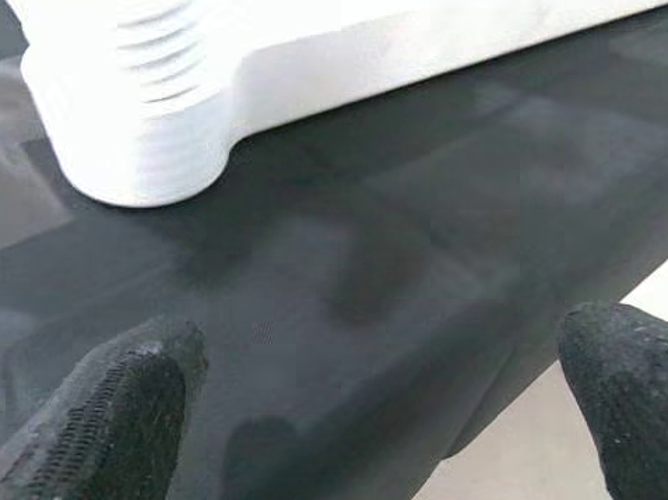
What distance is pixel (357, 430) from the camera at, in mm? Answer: Looks like 178 mm.
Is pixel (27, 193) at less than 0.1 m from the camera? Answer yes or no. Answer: No
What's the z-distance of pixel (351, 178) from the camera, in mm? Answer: About 248 mm from the camera.
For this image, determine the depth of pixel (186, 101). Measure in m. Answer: Maybe 0.195 m.
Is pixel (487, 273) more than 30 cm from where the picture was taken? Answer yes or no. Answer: No
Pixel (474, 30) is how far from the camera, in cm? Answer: 30.4 cm.
